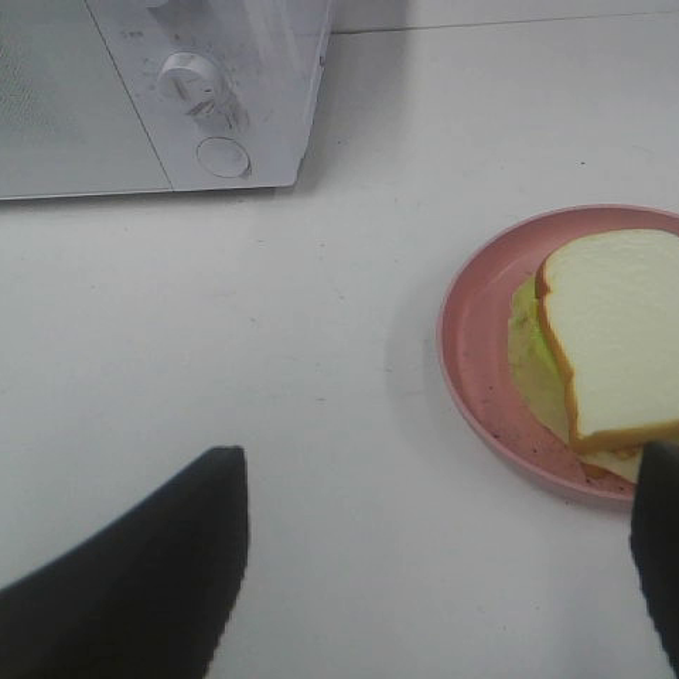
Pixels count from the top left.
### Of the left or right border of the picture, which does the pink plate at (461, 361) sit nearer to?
Right.

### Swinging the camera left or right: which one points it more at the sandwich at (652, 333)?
Right.

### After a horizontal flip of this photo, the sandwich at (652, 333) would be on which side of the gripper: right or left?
Left.

